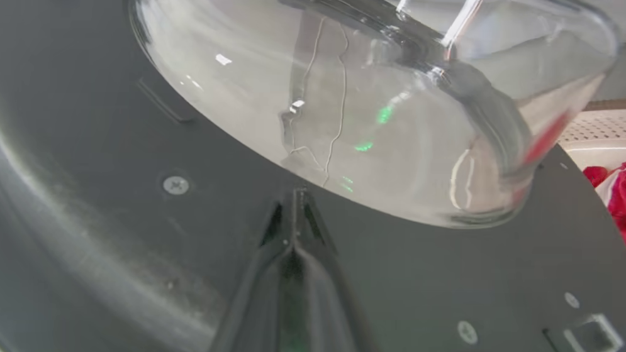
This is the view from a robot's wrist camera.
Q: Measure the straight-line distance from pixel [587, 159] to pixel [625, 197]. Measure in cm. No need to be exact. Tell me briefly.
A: The direct distance between pixel [587, 159] and pixel [625, 197] works out to 10 centimetres.
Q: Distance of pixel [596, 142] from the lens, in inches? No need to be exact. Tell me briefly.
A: Pixel [596, 142] appears at a camera distance of 19 inches.
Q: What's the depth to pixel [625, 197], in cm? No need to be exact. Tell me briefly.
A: In this image, the depth of pixel [625, 197] is roughly 41 centimetres.
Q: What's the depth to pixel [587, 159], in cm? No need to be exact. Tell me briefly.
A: The camera sees pixel [587, 159] at a depth of 49 centimetres.
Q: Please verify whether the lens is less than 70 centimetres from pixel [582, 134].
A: yes
